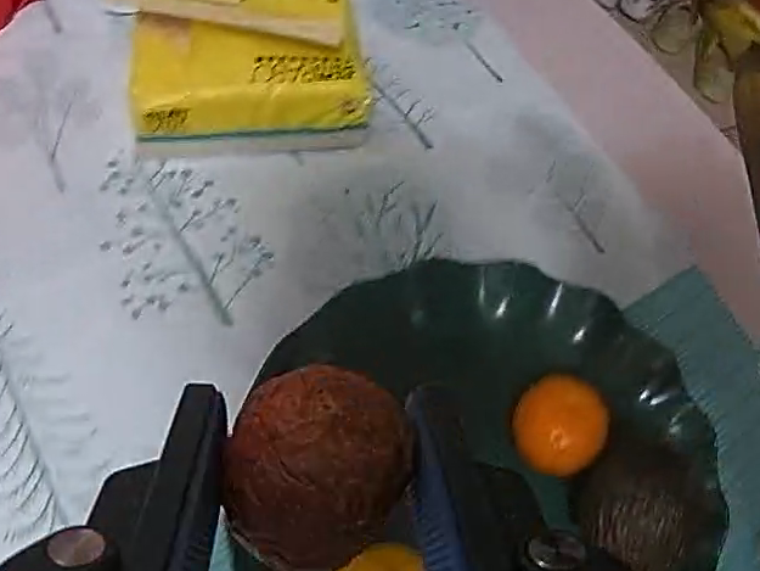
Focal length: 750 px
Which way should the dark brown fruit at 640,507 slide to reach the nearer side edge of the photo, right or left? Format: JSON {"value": "right"}
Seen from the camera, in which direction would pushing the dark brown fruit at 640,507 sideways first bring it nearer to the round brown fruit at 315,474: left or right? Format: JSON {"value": "left"}
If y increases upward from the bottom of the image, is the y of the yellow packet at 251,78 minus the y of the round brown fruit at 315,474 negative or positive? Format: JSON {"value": "positive"}
